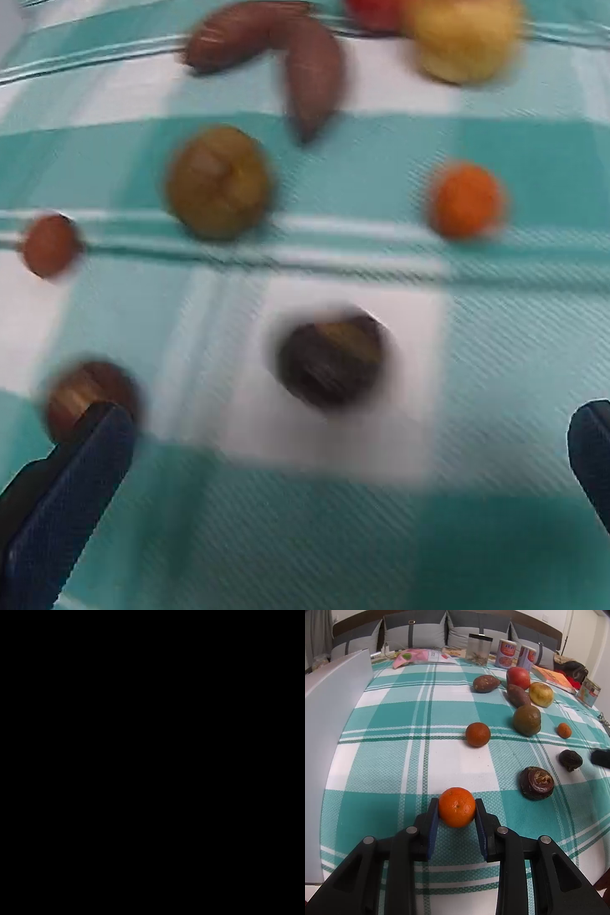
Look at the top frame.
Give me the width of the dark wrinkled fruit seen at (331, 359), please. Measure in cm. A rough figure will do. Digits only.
4
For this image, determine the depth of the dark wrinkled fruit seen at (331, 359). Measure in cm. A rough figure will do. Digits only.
15
